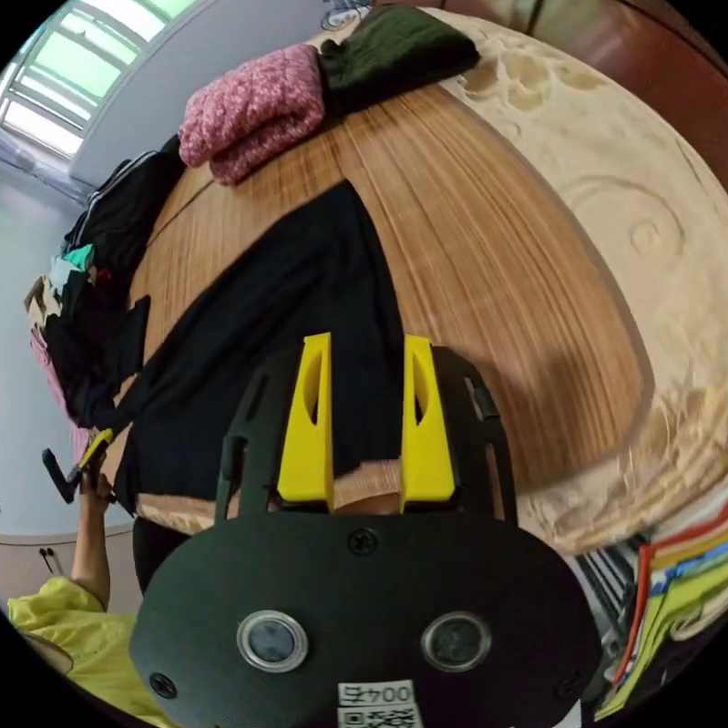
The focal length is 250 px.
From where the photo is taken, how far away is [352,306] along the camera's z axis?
30.1cm

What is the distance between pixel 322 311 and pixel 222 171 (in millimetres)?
451

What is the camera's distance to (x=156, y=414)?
46.1 cm

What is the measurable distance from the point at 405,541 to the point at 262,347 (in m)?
0.342

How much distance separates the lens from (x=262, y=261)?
0.379 meters

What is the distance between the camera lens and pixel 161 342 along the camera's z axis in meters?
0.491

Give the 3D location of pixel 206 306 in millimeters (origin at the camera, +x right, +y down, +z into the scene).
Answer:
(-300, -104, 420)

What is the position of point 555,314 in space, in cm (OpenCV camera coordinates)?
(19.4, -4.7, 20.9)

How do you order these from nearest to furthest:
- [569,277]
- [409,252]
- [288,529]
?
[288,529] < [569,277] < [409,252]

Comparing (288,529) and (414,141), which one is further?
(414,141)

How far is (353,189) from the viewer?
0.332 metres

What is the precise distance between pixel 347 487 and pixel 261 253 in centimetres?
37.8

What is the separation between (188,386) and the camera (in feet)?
1.331

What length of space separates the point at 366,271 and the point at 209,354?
29.8 cm

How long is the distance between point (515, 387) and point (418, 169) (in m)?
0.317

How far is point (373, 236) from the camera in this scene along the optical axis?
306 millimetres

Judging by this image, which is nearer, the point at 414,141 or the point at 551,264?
the point at 551,264

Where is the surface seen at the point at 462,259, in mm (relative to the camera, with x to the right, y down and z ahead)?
(111, -117, 257)

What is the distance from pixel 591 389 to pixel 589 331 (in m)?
0.058

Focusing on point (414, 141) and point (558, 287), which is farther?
point (414, 141)

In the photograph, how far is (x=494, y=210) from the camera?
0.245 m

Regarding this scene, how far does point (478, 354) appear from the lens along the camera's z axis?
240 millimetres

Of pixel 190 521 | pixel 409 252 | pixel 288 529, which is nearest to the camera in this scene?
pixel 288 529
